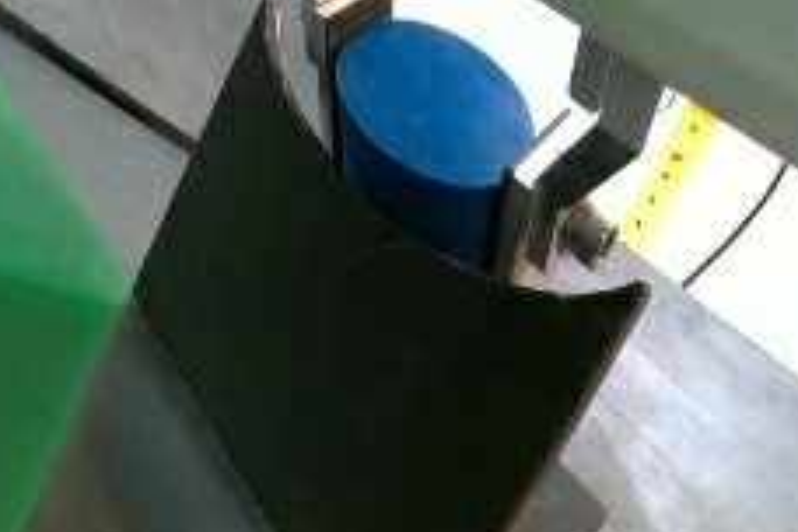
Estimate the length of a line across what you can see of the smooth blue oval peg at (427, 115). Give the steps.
Physical span ~ 4.4 cm
Opposite edges: (392, 216), (456, 35)
Span in the image = sqrt((456 - 392)**2 + (216 - 35)**2) = 192 px
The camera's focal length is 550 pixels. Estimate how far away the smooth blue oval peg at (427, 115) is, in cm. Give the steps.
Distance = focal length * physical span / span in the image = 550 * 4.4 / 192 = 12.6 cm
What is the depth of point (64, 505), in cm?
8.8
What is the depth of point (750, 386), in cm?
36.3
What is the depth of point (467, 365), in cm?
10.5
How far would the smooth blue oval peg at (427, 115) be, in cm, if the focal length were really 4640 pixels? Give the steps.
Distance = focal length * physical span / span in the image = 4640 * 4.4 / 192 = 106.3 cm
